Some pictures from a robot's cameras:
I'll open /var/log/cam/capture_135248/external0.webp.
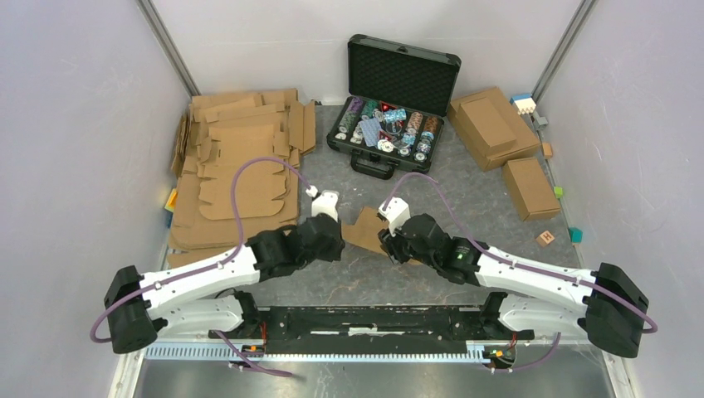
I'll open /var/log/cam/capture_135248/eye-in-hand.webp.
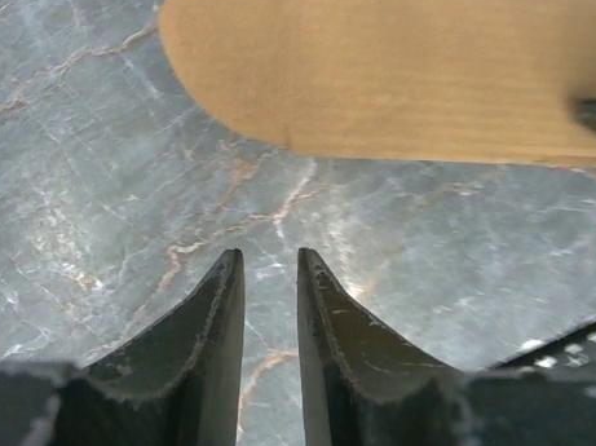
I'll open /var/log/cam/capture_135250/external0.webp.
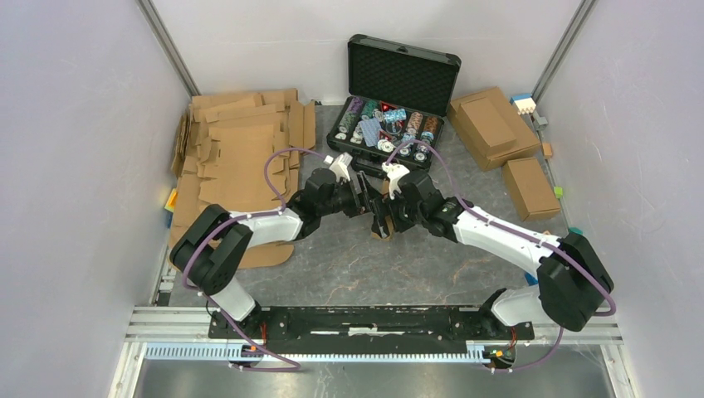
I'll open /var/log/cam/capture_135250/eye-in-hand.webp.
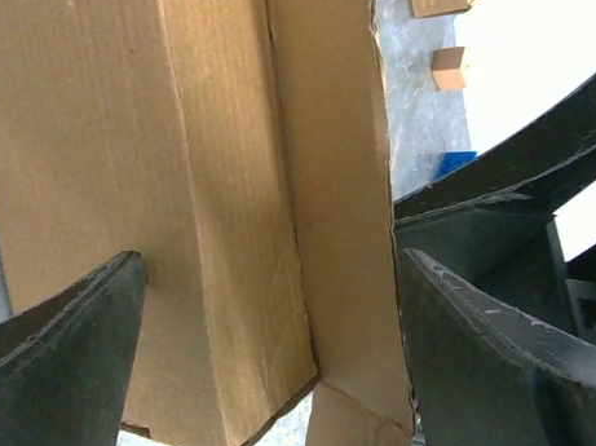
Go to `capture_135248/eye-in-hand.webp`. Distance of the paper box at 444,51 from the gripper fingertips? 7.9 cm
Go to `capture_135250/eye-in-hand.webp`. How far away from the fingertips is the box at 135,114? 5.2 cm
